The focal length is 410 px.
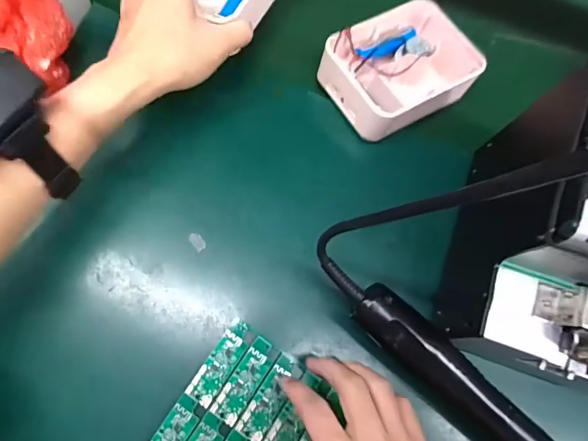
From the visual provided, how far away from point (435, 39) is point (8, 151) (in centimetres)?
39.5

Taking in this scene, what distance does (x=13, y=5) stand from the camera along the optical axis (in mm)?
325

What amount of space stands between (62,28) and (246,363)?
330mm

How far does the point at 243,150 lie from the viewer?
19.24 inches

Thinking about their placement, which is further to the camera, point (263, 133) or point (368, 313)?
point (263, 133)

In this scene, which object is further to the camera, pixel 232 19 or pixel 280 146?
pixel 280 146

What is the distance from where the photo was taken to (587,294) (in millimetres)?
277

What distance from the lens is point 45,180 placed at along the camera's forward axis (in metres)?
0.269

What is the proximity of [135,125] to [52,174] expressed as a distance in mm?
180

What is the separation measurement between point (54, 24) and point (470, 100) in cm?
43.7

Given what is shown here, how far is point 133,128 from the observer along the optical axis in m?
0.437

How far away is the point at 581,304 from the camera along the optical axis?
0.279 meters

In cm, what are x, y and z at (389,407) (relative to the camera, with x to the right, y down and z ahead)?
(6.2, 12.7, 27.6)

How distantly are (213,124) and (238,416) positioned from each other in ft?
1.038

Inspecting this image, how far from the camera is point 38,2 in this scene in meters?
0.329

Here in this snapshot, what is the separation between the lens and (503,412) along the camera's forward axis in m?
0.315

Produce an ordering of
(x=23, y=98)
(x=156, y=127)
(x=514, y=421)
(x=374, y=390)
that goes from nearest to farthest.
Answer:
(x=23, y=98) < (x=374, y=390) < (x=514, y=421) < (x=156, y=127)

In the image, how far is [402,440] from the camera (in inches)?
10.54

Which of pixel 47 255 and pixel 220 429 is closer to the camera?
pixel 220 429

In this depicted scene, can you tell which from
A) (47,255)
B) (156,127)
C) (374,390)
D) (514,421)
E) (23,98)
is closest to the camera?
(23,98)

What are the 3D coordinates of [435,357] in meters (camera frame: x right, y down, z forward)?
(0.103, 0.103, 0.312)

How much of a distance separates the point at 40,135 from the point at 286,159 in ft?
0.928

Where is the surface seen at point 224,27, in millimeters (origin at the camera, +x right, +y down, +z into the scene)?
(-59, -156, 336)
